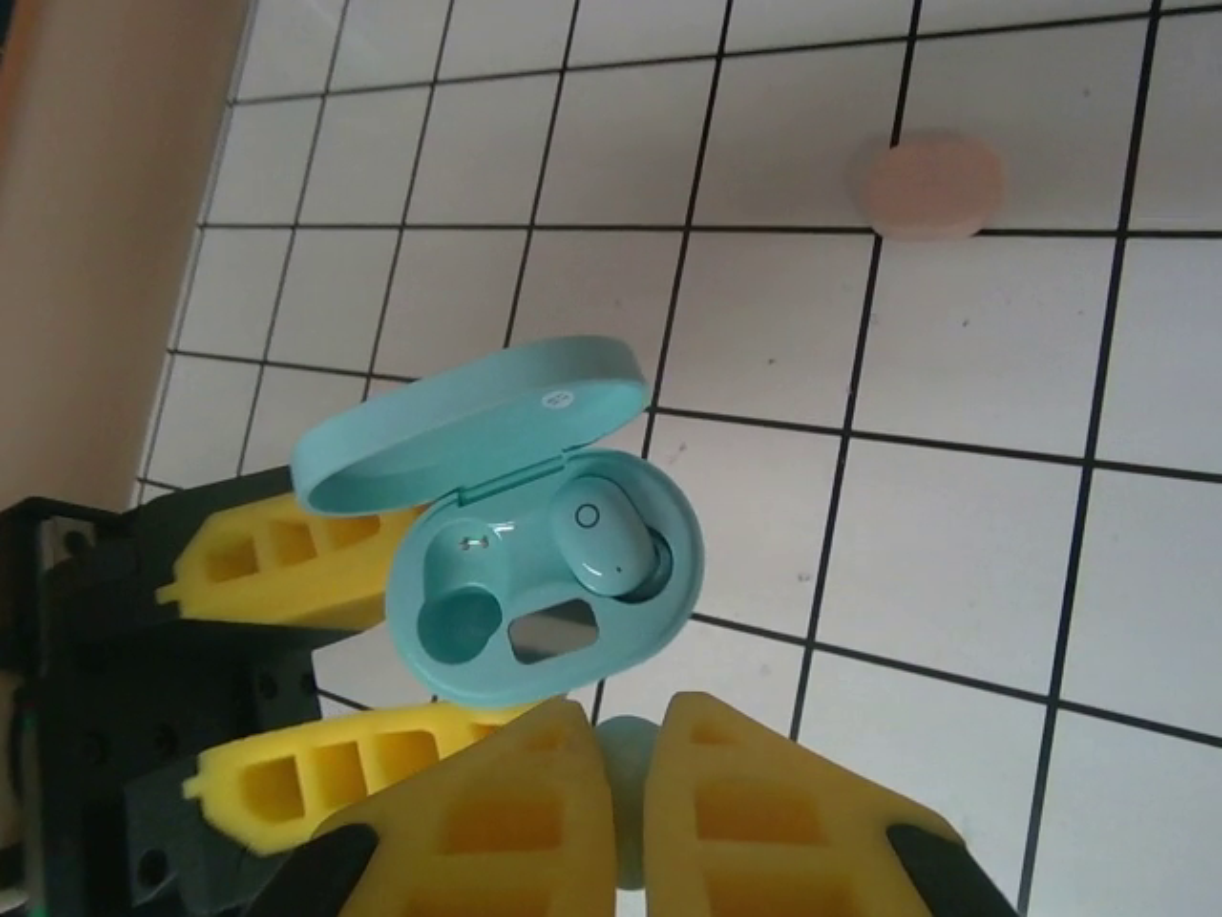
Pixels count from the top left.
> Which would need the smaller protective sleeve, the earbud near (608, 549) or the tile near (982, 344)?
the earbud
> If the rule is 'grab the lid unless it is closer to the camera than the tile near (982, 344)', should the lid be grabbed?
no
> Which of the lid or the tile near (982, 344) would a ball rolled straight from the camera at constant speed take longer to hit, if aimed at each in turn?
the tile
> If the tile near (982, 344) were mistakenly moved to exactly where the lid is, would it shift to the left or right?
left
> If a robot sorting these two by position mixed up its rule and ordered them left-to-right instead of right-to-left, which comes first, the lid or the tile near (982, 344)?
the lid
